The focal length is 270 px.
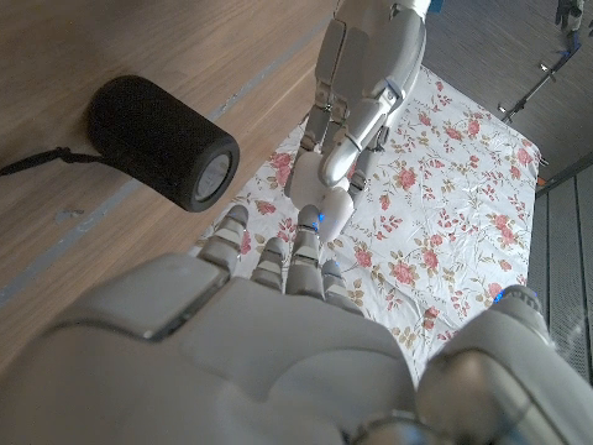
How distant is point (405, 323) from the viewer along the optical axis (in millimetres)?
642

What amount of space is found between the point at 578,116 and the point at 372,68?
2182mm

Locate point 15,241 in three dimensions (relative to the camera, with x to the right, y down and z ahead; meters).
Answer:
(-0.228, 0.015, 0.265)

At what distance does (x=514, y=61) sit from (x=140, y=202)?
2.01 m

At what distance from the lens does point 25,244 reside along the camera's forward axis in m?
0.28

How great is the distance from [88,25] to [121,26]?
26 millimetres

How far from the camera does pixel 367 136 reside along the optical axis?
0.560 feet

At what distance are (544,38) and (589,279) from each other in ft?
4.00

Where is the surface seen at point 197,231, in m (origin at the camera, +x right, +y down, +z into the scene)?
(-0.192, 0.018, 0.584)

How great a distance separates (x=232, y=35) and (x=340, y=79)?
0.20 meters

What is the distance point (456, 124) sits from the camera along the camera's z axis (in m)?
0.96

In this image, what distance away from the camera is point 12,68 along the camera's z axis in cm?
20.1

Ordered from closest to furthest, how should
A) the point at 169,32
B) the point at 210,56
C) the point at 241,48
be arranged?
the point at 169,32, the point at 210,56, the point at 241,48

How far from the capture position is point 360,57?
0.730ft

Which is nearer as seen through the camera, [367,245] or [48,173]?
[48,173]

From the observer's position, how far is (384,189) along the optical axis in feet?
2.56

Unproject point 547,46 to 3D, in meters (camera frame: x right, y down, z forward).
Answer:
(1.374, -0.893, 1.339)

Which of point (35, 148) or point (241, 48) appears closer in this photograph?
point (35, 148)

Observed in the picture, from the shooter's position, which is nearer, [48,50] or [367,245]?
[48,50]

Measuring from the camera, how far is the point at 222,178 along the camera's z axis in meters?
0.30

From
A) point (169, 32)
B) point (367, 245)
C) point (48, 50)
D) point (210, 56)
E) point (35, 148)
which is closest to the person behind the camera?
point (48, 50)

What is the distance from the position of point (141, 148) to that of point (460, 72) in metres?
1.98

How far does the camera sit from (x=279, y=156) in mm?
751
